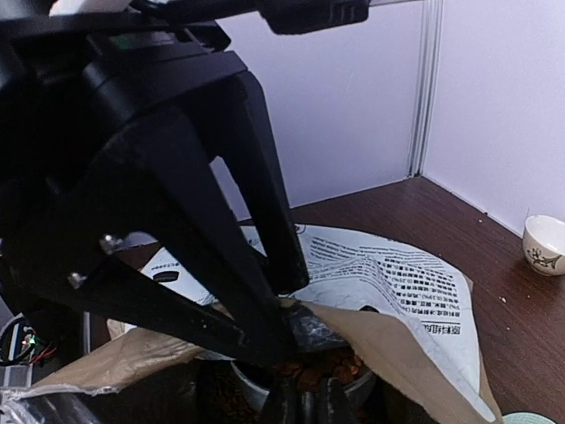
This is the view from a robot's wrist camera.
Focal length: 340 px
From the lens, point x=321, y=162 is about 26.9 in away.
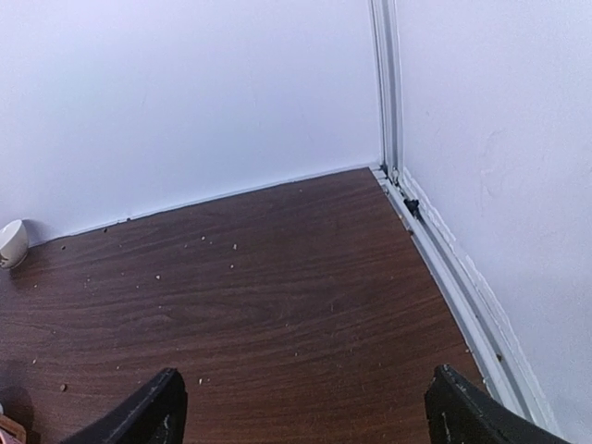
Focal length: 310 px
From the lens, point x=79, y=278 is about 16.0 in away.
